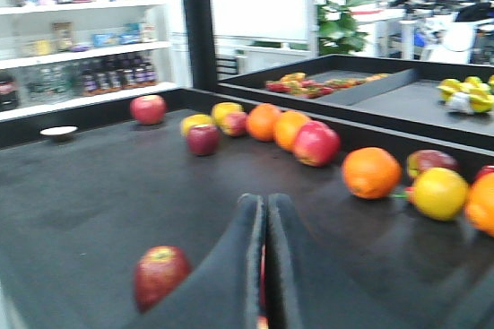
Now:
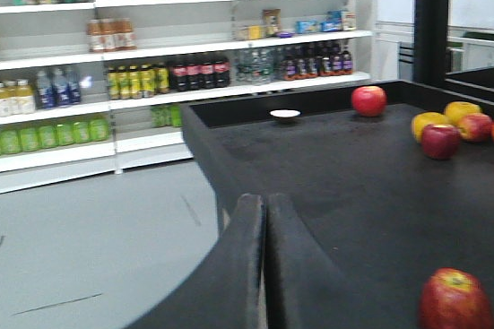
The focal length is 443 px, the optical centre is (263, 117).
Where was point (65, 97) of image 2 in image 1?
out of view
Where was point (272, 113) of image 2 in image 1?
[43, 132]
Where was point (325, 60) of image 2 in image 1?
[127, 73]
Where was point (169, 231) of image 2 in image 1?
out of view
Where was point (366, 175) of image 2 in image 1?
[132, 180]
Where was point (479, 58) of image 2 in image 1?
[258, 63]
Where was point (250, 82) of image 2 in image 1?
[44, 101]
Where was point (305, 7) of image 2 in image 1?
[100, 20]
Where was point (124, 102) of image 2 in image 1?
out of view
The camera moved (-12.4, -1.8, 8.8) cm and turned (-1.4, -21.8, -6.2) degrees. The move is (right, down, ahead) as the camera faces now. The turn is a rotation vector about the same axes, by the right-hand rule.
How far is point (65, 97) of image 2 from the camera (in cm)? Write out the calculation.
Same point in image 1: out of view, so can't triangulate
Estimated depth ~ 267.0 cm
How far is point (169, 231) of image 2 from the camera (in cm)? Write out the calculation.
Same point in image 1: out of view, so can't triangulate
Estimated depth ~ 204.4 cm
